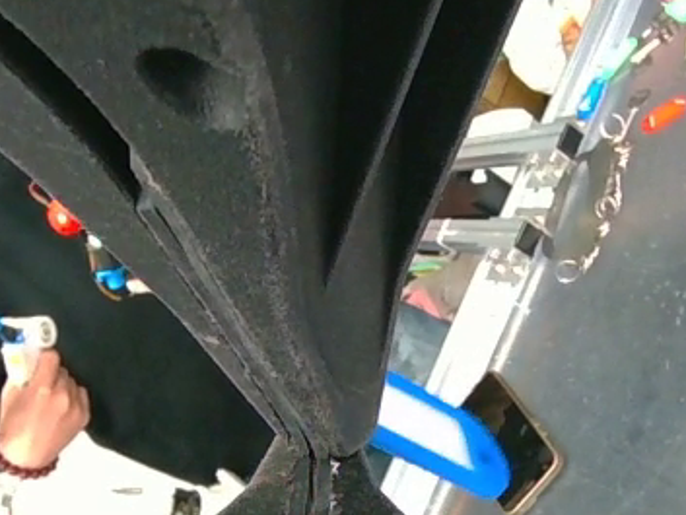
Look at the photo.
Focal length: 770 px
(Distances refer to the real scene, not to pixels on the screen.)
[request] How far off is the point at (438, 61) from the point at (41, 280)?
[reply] 92.6 cm
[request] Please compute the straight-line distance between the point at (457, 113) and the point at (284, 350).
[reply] 4.2 cm
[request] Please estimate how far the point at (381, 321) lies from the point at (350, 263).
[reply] 1.7 cm
